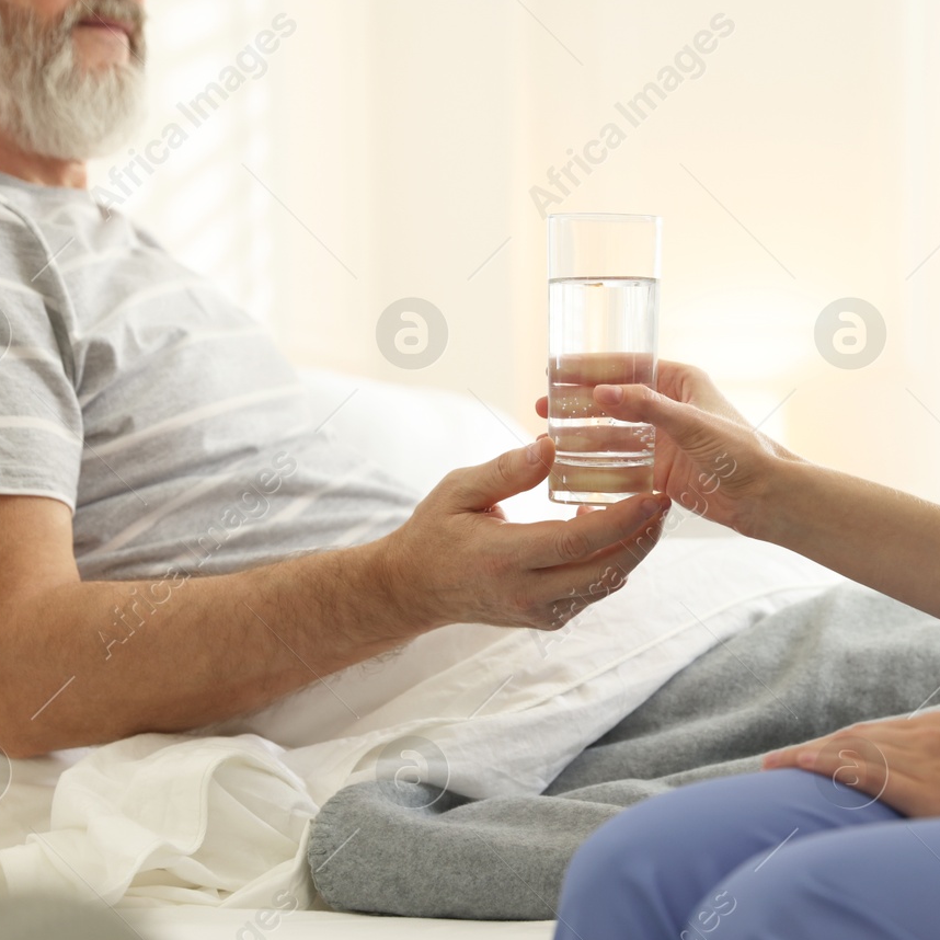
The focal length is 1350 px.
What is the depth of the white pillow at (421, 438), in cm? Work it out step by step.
Edge pixels: (299, 373), (575, 515)
Real size: about 41.0 cm
Size in the image = sqrt((575 - 299)^2 + (515 - 373)^2) = 310 px
Depth = focal length * real size / size in the image = 1350 * 41.0 / 310 = 178.5 cm
